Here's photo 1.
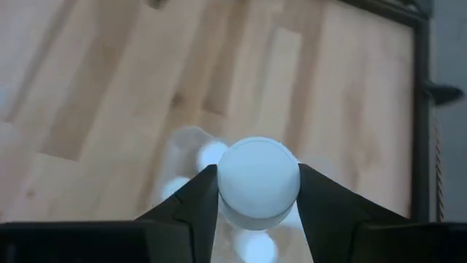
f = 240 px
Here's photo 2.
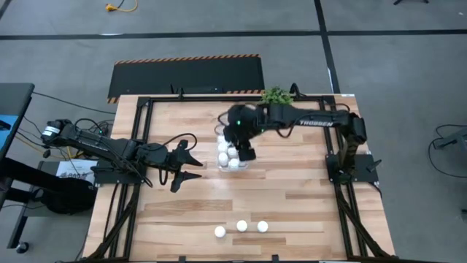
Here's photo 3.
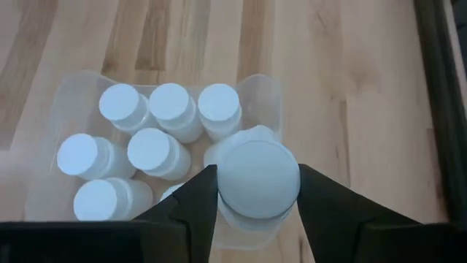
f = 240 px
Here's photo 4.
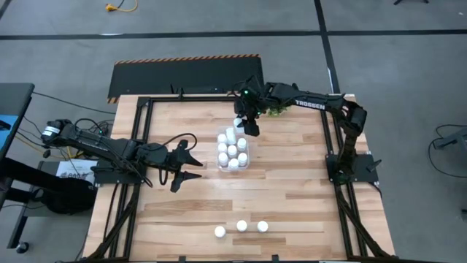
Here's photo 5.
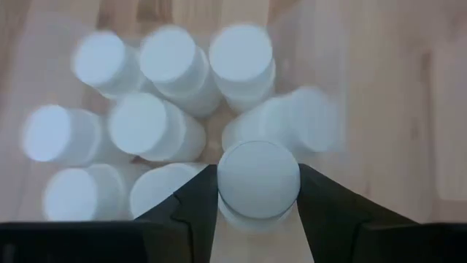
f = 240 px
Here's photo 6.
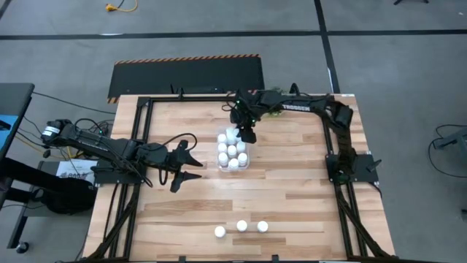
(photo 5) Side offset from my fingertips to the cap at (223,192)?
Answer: Approximately 0.015 meters left.
